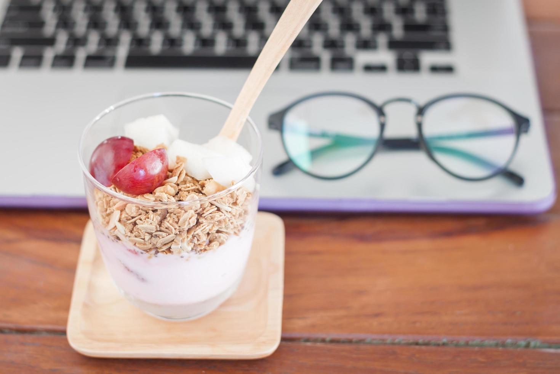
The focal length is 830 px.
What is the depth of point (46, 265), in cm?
40.1
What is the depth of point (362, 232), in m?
0.42
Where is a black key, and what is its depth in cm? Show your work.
Position in the image: (191, 61)
Edge pixels: (126, 61), (255, 61)
Apparent size = 255 - 126 = 129 px
Physical size: about 7.6 cm
Depth = focal length * physical size / apparent size = 830 * 7.6 / 129 = 48.9 cm
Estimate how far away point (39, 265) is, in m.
0.40
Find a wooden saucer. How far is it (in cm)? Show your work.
Position in the image: (181, 338)
Edge pixels: (69, 323), (282, 297)
Apparent size = sqrt((282 - 69)^2 + (323 - 297)^2) = 215 px
Physical size: about 9.7 cm
Depth = focal length * physical size / apparent size = 830 * 9.7 / 215 = 37.4 cm
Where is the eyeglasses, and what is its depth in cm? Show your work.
Position in the image: (362, 128)
Edge pixels: (268, 125), (526, 132)
Apparent size = sqrt((526 - 268)^2 + (132 - 125)^2) = 258 px
Physical size: about 14.2 cm
Depth = focal length * physical size / apparent size = 830 * 14.2 / 258 = 45.7 cm
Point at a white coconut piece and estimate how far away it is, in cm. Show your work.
Position in the image: (151, 131)
Edge pixels: (124, 131), (178, 132)
Apparent size = sqrt((178 - 124)^2 + (132 - 131)^2) = 54 px
Physical size: about 2.3 cm
Depth = focal length * physical size / apparent size = 830 * 2.3 / 54 = 35.4 cm
